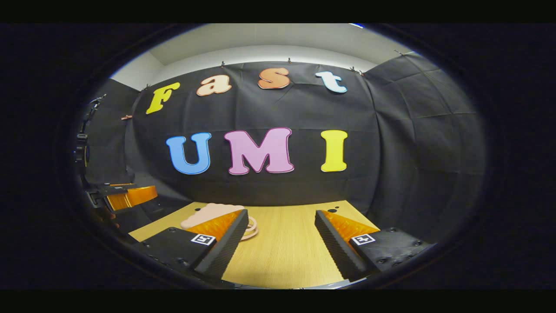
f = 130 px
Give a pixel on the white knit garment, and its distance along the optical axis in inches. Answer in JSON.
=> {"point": null, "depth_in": null}
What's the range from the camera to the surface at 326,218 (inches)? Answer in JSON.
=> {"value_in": 4.7}
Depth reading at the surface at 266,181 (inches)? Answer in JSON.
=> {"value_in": 29.1}
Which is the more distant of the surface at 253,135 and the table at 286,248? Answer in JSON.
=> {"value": "surface at 253,135"}
